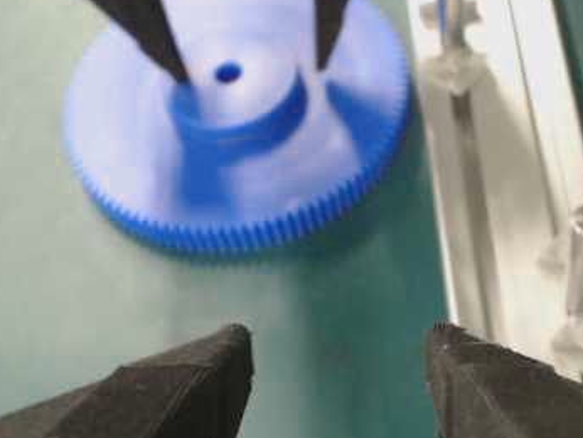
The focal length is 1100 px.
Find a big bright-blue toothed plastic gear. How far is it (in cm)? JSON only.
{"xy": [235, 162], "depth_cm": 43.1}
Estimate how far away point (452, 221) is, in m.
0.411
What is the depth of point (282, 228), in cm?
42.4
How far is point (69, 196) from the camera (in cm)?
45.6
